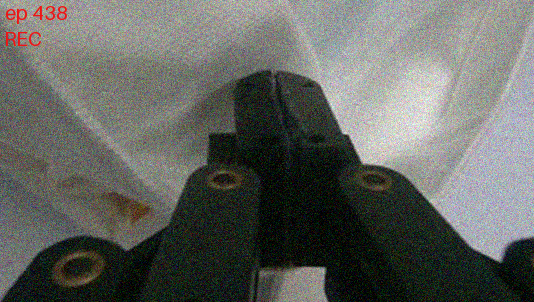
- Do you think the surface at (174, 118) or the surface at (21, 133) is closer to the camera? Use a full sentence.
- In the comparison between the surface at (174, 118) and the surface at (21, 133), the closer to the camera is the surface at (21, 133).
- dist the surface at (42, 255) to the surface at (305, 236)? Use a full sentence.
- The distance from the surface at (42, 255) to the surface at (305, 236) is 4.7 cm.
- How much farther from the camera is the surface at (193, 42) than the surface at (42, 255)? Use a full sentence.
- Along the optical axis, the surface at (193, 42) is offset behind the surface at (42, 255) by 3.4 cm.
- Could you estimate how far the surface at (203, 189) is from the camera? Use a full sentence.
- From the viewpoint of this photo, the surface at (203, 189) is 7.5 cm away.
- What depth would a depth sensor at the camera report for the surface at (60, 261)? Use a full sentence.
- The surface at (60, 261) appears at a camera distance of 6.2 cm.
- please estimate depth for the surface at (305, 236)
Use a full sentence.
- From the lens, the surface at (305, 236) is about 8.8 cm away.
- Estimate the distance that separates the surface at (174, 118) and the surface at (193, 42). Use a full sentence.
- distance from the surface at (174, 118) to the surface at (193, 42) is roughly 2.3 cm
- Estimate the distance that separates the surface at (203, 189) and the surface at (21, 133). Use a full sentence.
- The direct distance between the surface at (203, 189) and the surface at (21, 133) works out to 4.3 cm.
